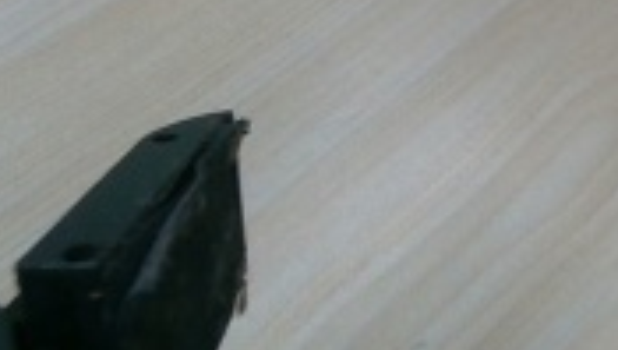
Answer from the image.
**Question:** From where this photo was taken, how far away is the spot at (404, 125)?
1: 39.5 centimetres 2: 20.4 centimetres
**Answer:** 2

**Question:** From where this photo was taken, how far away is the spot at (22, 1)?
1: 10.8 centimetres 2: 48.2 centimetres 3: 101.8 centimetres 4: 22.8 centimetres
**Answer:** 4

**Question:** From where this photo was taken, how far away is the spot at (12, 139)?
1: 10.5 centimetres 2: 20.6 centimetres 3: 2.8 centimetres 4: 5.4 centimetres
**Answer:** 2

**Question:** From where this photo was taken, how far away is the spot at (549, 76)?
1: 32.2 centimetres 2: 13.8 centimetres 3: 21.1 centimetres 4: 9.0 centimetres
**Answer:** 3

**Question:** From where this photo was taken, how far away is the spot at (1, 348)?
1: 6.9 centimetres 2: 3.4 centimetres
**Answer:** 1

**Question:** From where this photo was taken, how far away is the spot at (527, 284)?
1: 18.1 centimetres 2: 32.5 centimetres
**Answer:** 1

